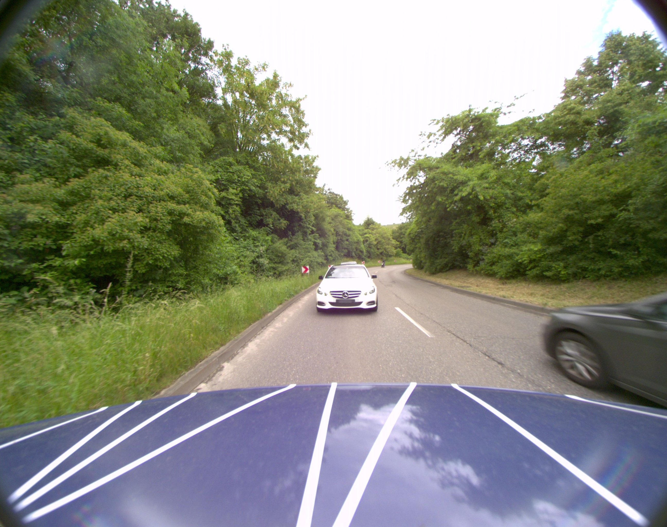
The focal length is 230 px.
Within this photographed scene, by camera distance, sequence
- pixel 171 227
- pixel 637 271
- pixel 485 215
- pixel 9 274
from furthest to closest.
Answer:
pixel 485 215
pixel 637 271
pixel 171 227
pixel 9 274

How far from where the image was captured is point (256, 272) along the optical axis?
13.1m

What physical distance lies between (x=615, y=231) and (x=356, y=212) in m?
59.3

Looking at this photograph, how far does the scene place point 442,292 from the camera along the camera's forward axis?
39.1ft

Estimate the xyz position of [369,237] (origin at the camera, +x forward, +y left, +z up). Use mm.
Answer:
(53534, -7976, 6441)

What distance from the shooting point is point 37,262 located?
421 cm

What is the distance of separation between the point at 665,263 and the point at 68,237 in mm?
13893

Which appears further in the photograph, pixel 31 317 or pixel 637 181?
pixel 637 181

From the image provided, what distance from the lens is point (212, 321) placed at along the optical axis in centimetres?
473

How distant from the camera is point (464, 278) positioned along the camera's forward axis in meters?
14.9

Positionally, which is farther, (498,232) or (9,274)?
(498,232)

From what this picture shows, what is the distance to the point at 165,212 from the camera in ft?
16.7

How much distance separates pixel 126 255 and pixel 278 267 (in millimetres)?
9991

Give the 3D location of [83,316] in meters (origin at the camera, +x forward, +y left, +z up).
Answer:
(4.92, 5.27, -1.06)

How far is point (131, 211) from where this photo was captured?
4628 millimetres

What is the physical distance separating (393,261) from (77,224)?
195ft

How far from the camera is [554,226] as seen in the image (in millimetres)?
7415

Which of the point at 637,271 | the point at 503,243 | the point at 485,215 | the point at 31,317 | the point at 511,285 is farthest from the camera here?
the point at 485,215

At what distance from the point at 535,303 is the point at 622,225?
9.62ft

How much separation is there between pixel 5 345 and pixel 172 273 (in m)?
4.40

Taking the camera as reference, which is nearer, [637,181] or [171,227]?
[171,227]

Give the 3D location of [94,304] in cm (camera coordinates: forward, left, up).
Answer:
(443, 455, -72)

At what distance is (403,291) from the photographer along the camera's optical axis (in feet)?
41.6
